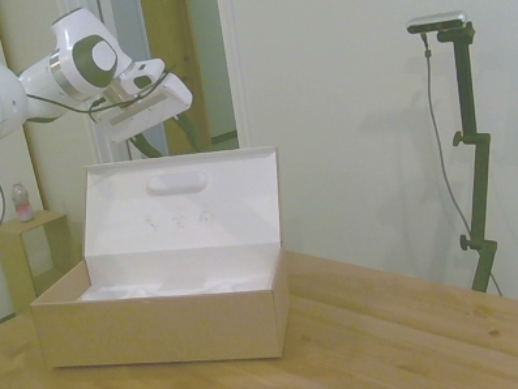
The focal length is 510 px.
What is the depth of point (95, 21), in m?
0.907
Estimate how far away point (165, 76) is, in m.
0.962
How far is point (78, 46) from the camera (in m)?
0.833
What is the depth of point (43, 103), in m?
0.864
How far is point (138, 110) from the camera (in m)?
1.001
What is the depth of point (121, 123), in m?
1.020
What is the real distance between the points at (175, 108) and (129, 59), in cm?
12.3
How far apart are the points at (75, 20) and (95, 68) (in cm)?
10.9
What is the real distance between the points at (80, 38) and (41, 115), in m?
0.147
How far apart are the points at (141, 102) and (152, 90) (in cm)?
4.6
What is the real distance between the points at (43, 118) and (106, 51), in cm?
15.9
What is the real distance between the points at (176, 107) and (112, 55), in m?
0.156
